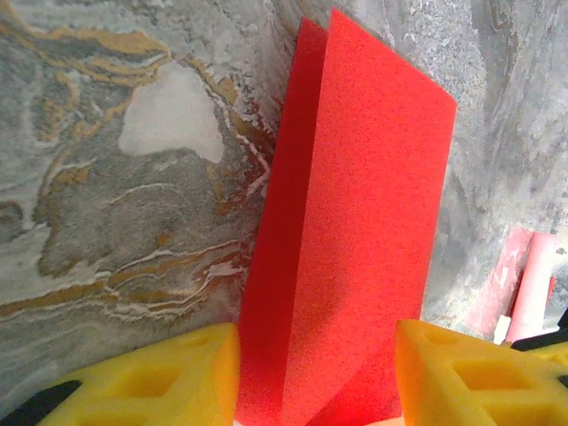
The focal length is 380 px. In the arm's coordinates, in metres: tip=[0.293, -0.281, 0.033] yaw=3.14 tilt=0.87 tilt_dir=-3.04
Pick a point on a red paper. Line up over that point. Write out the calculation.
Red paper: at (346, 233)
Going straight down, the gripper lands at: (301, 333)
Offset right in the picture ≈ 0.020 m
Offset up in the picture ≈ 0.021 m
Picture right, in the arm's axes = (cos(yaw), sin(yaw)) = (cos(3.14), sin(3.14)) = (-1.000, 0.002)
Picture up, in the arm's axes = (-sin(yaw), cos(yaw)) = (-0.002, -1.000)
Move = offset right × picture right + offset up × picture up = 0.020 × (-1.000, 0.002) + 0.021 × (-0.002, -1.000) = (-0.020, -0.021) m
Target = tip + move = (0.293, -0.281) + (-0.020, -0.021) = (0.273, -0.302) m
Length of the move = √((-0.020)² + (-0.021)²) = 0.029 m
Lined up before the move (within 0.02 m)? 0.029 ≥ 0.02, so no
